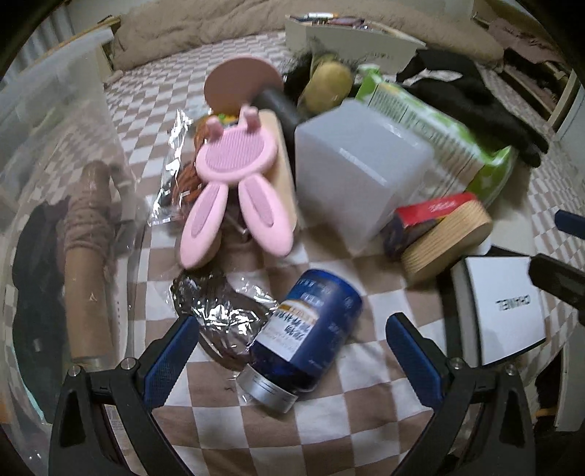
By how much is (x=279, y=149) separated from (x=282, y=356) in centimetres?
16.2

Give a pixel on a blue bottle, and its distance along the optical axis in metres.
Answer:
[311,330], 0.123 metres

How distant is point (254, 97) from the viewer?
217 millimetres

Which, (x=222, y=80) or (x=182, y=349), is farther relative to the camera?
(x=222, y=80)

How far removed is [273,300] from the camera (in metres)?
0.178

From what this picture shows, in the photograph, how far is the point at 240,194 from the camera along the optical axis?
0.539 ft

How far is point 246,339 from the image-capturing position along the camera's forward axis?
0.164 meters

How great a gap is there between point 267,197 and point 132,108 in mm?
487

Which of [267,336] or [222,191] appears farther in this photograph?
[222,191]

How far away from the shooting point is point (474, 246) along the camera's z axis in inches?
5.61

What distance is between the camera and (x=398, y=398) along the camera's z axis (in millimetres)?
136

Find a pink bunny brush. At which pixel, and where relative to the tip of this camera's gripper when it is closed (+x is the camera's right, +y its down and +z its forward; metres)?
(236, 152), offset (-0.045, -0.118, 0.044)

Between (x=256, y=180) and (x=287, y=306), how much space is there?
0.095m

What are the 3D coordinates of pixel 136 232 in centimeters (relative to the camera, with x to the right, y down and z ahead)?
(-16.1, -2.0, 19.7)

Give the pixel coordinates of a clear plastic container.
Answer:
[55,183]

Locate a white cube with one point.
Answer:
[358,168]

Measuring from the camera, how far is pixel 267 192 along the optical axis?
0.515 feet

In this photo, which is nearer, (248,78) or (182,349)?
(182,349)

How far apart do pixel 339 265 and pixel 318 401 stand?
0.370 feet

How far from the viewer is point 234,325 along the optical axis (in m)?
0.168

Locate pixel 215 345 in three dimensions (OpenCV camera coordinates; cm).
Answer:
(-5.8, 7.4, 16.0)
